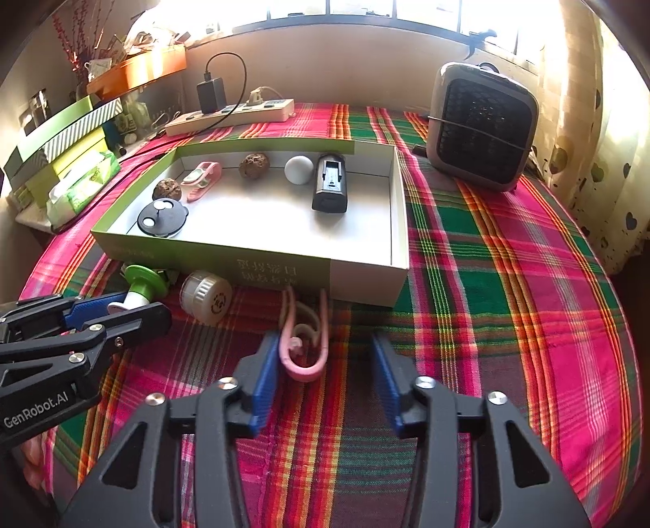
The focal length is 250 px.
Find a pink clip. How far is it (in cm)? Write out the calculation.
Pixel: (292, 347)
Opposite edges: (280, 333), (328, 335)
Size in the image = √((328 - 280)² + (335 - 333)²) = 48 px
Physical size ≈ 2.3 cm
Distance = focal length · physical size / size in the image = 250 · 2.3 / 48 = 12.0 cm
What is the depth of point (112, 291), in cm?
14.4
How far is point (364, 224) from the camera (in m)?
0.18
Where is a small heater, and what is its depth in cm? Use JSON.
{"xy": [484, 116], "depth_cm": 16.8}
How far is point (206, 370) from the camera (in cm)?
11.5
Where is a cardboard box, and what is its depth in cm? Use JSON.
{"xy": [254, 233], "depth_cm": 17.5}
